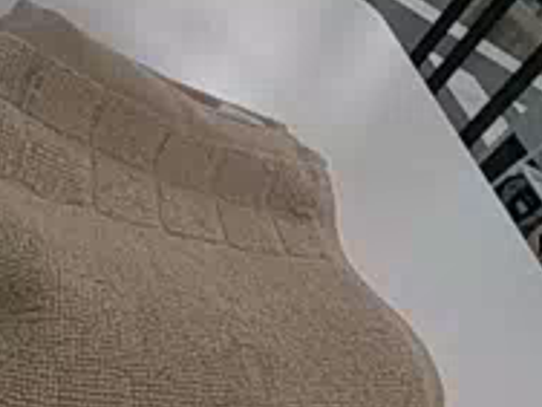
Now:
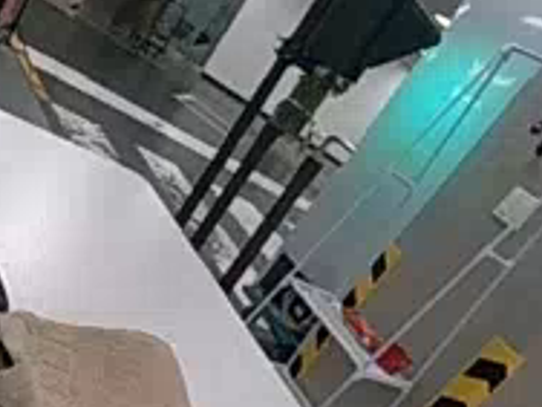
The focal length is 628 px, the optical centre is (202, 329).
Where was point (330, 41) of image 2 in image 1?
out of view
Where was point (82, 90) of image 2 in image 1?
out of view
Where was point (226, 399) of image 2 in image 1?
[488, 328]
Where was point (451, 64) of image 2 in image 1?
out of view
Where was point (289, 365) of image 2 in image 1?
hidden
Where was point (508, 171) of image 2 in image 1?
out of view
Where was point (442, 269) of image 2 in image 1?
out of view
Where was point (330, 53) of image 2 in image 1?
out of view
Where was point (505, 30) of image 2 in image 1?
out of view
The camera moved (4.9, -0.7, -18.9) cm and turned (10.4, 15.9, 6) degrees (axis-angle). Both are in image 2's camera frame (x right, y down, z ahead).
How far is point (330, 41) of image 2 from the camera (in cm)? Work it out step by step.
Match in image 1: out of view, so can't triangulate
Depth by eye ≈ 211.1 cm
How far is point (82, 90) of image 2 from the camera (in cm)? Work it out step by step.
Match in image 1: out of view, so can't triangulate
Depth by eye ≈ 529.4 cm
